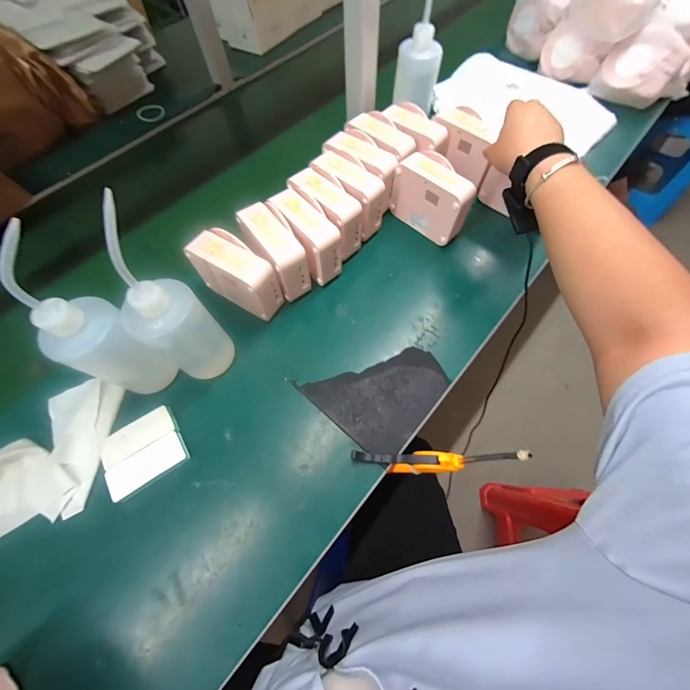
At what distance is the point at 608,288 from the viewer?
281mm

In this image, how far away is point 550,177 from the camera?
0.326 meters

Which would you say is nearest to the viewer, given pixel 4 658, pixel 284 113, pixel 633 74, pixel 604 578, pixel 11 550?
pixel 604 578

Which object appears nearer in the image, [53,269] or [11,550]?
[11,550]

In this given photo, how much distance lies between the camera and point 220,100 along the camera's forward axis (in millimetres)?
754

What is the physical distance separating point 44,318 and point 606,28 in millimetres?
1065

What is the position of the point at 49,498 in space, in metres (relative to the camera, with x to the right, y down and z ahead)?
(-0.357, 0.185, 0.359)

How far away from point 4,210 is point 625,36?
1236 mm

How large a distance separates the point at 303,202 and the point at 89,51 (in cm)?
63.4

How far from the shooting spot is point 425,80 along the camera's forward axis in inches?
21.99

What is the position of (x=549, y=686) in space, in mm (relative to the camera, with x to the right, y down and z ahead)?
(115, 192, 168)

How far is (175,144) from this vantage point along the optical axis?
28.46 inches

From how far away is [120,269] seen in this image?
0.865ft

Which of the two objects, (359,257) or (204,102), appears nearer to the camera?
(359,257)

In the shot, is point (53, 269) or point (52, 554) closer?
point (52, 554)

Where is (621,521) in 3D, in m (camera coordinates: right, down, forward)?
(0.187, 0.120, 0.202)

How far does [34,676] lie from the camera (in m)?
0.310

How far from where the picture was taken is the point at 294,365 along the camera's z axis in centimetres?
44.1

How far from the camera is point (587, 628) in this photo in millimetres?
177

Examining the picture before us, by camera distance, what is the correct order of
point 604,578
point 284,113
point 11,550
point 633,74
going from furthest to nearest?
point 284,113 > point 633,74 > point 11,550 > point 604,578

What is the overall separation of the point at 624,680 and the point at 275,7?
4.080 ft

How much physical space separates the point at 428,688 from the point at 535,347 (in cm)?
88.1

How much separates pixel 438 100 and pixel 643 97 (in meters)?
0.431
